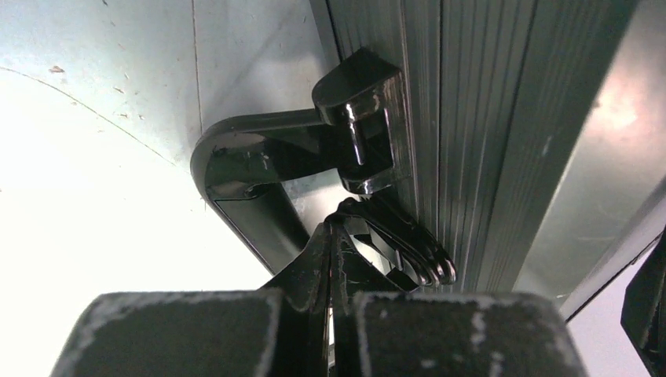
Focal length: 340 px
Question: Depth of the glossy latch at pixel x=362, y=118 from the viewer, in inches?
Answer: 3.2 inches.

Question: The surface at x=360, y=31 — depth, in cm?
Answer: 8.2 centimeters.

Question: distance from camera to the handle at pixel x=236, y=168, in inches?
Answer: 3.9 inches.

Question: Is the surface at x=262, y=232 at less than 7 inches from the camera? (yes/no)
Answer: Yes.

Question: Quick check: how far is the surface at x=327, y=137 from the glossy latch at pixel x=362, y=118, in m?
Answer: 0.012 meters.

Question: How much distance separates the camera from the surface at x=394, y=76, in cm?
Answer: 7.5 centimeters.

